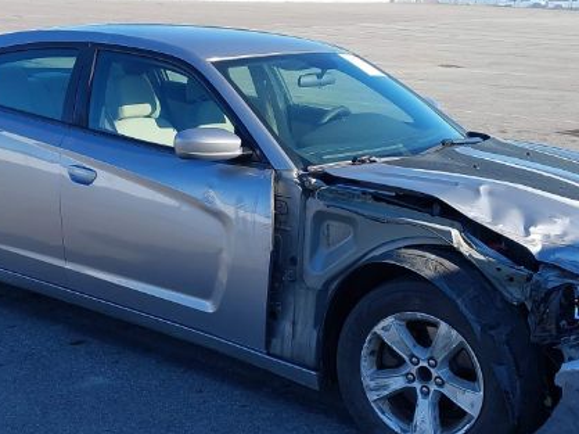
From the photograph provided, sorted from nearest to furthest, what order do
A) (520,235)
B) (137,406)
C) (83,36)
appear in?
(520,235), (137,406), (83,36)

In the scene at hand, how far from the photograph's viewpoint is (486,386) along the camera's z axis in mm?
3597

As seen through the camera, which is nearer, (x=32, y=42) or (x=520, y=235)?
(x=520, y=235)

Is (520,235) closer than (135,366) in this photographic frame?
Yes

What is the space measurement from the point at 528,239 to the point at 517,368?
1.52ft

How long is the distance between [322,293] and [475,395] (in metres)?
0.72

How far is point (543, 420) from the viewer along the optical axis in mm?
3615

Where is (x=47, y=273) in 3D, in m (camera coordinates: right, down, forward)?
(-1.19, 0.28, 5.03)

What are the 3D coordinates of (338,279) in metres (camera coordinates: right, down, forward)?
(0.19, 0.24, 3.94)

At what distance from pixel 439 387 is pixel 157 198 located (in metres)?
1.50

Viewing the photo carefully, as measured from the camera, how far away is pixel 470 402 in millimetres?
3684

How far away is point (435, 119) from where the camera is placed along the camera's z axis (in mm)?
5240

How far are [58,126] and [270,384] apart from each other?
5.36 ft

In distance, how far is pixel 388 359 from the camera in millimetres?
3945

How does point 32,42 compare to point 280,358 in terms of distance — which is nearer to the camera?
point 280,358

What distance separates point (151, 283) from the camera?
179 inches

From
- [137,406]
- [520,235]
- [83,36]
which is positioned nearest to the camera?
[520,235]

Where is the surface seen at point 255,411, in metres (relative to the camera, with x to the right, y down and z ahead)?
(-0.14, 0.82, 4.32)

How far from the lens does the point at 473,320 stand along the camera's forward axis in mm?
3571

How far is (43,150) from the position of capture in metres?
4.95

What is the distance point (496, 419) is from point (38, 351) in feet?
7.73

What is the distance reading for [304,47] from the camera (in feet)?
17.3

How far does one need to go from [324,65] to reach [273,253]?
145cm
